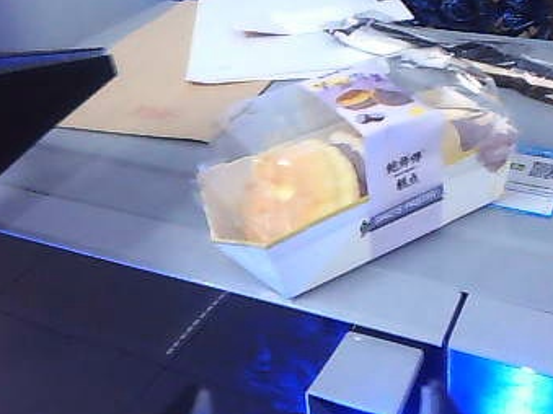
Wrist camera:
Would a small pan to the left move the dark flat packet seen at column 506, row 66 closer to the edge of the picture?
[a] no
[b] yes
b
Camera's-eye view: which sideways move, right or left, would carry the gripper clear of the dark flat packet seen at column 506, row 66?
[a] left
[b] right
a
